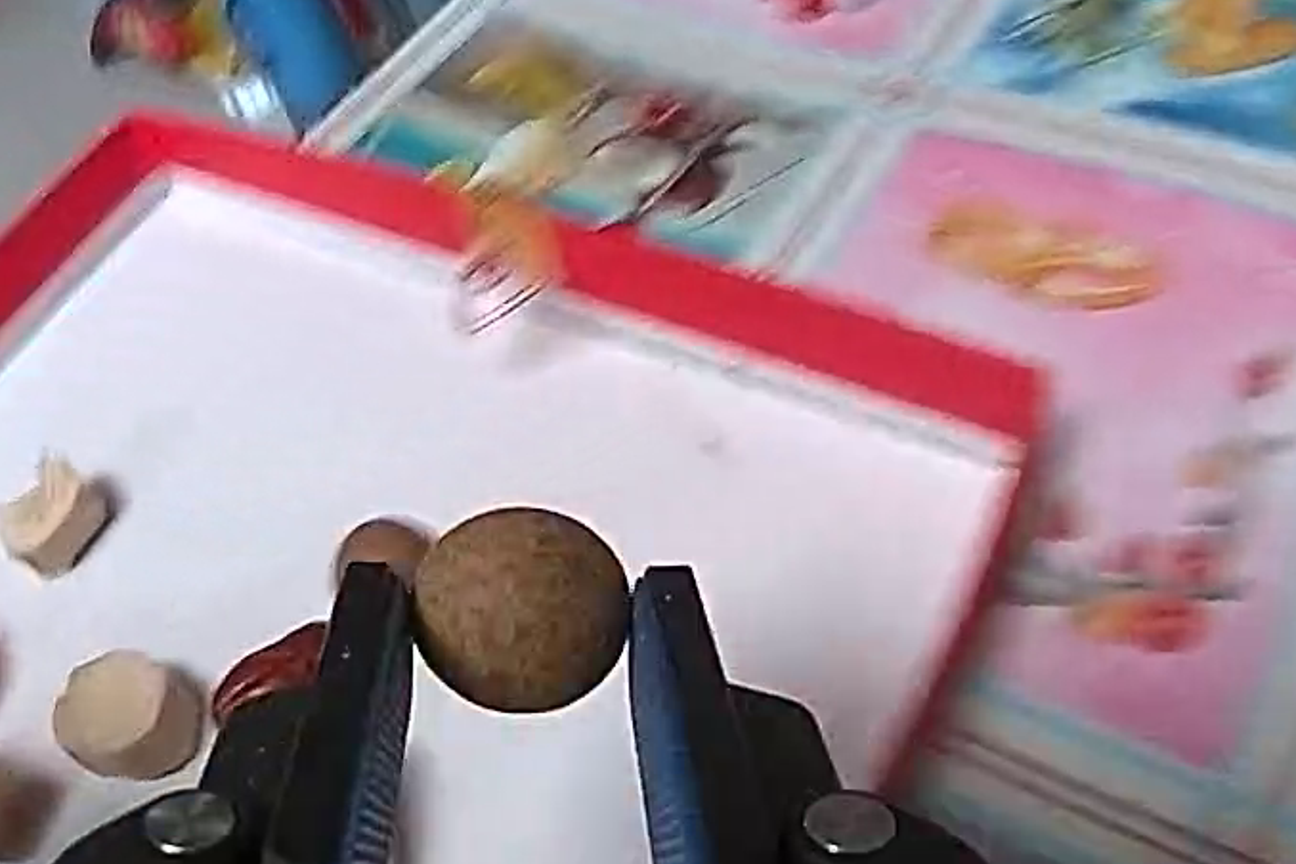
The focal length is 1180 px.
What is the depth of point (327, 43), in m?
1.751
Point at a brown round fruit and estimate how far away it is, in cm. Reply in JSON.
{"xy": [515, 591], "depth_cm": 11.4}
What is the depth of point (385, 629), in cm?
10.7
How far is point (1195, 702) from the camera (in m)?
0.166
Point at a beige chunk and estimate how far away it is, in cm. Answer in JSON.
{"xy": [123, 713], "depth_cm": 20.4}
